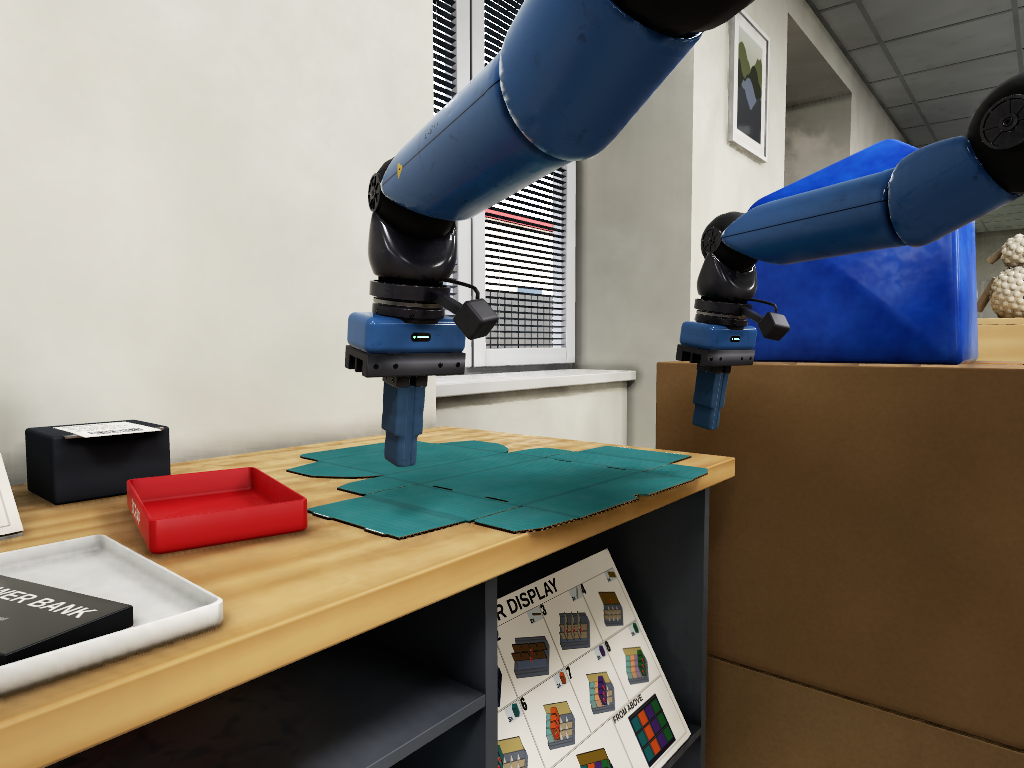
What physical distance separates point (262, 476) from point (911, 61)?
15.332 ft

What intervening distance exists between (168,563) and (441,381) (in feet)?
4.235

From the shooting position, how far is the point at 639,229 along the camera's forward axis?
8.093 ft

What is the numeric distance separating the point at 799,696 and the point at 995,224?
35.930 ft

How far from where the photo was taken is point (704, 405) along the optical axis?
84.4 centimetres

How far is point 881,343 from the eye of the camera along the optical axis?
3.410ft

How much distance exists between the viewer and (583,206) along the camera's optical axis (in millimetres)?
2615

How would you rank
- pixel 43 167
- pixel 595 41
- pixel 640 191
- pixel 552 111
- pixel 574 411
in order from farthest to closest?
pixel 640 191 → pixel 574 411 → pixel 43 167 → pixel 552 111 → pixel 595 41

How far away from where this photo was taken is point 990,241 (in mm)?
10030

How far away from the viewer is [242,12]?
1035 mm

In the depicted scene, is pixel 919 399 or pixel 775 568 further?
pixel 775 568

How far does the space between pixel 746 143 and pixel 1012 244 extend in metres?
1.000

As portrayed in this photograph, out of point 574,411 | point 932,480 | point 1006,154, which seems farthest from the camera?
point 574,411

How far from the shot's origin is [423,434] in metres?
1.262

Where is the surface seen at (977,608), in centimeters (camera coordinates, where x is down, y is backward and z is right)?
(30.1, -89.0, 62.5)

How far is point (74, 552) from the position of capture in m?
0.532

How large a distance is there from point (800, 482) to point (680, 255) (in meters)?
1.485

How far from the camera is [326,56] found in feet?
3.794

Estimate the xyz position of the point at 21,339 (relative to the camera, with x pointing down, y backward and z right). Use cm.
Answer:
(-5.6, -82.9, -61.3)

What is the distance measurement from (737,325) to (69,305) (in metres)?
0.857

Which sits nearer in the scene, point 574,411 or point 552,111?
point 552,111

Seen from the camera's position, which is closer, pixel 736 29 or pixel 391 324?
pixel 391 324

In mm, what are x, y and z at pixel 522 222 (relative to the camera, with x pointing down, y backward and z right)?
(-577, -2369, 38)
